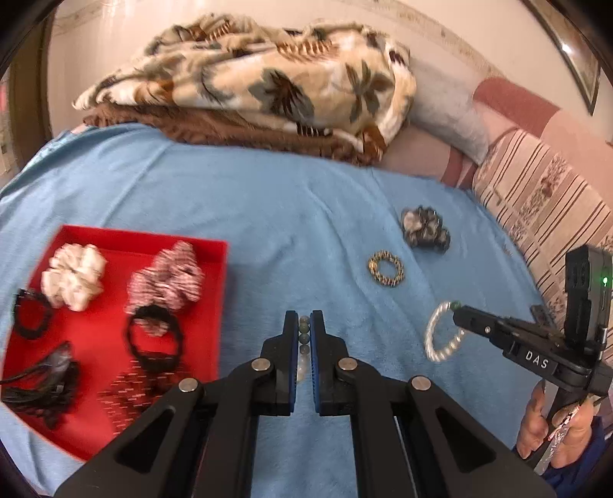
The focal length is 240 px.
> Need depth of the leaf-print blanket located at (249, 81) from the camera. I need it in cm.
36.4
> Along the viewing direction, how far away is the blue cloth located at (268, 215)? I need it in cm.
33.2
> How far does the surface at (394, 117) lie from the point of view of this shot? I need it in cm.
45.1
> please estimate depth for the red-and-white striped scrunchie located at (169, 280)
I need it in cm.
19.0
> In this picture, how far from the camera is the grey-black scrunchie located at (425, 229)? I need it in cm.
34.6
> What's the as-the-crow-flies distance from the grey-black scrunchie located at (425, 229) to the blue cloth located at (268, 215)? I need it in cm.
25.0
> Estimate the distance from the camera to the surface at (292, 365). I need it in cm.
8.1
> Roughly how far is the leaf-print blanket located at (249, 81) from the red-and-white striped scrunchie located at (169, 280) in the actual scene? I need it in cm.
41.1
